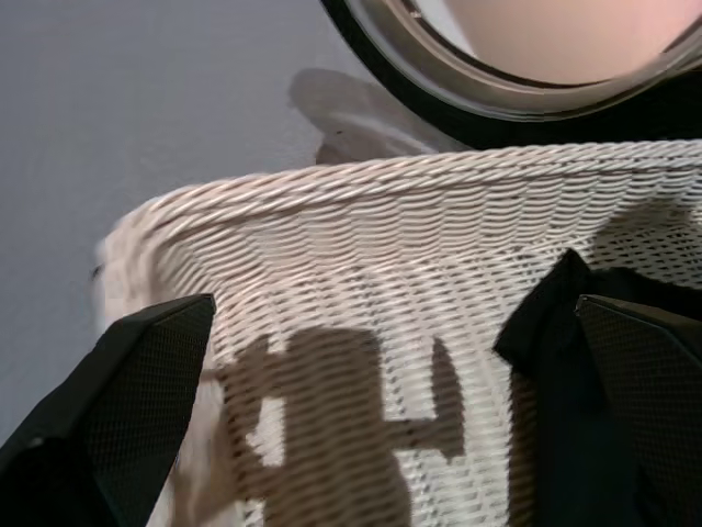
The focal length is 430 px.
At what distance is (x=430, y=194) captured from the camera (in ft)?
0.686

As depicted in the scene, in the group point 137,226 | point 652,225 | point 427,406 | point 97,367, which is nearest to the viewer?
point 97,367

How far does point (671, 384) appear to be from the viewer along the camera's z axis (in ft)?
0.232

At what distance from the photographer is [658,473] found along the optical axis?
7.4cm

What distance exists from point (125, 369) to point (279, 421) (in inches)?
5.18

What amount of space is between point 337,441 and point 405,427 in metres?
0.033

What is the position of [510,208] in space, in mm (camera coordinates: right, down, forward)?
(87, -31, 232)

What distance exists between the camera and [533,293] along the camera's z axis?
234 mm

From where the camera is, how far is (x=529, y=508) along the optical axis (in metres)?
0.198

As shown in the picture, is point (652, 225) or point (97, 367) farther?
point (652, 225)

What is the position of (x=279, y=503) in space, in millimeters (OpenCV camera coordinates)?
(-30, 101, 179)

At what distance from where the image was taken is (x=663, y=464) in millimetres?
73

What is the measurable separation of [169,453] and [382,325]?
0.474 ft

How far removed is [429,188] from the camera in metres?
0.206

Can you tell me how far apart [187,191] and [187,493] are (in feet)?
0.370

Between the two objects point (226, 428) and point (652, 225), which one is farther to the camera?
point (652, 225)

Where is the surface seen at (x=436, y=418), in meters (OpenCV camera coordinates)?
(0.042, 0.075, 0.207)

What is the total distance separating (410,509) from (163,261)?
15.1 centimetres

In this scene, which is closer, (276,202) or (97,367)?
(97,367)

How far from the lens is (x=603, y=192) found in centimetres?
24.2

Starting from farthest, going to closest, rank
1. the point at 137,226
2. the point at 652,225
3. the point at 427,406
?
the point at 652,225, the point at 427,406, the point at 137,226

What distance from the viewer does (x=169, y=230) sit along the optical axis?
0.170 metres

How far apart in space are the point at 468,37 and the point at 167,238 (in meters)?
0.210
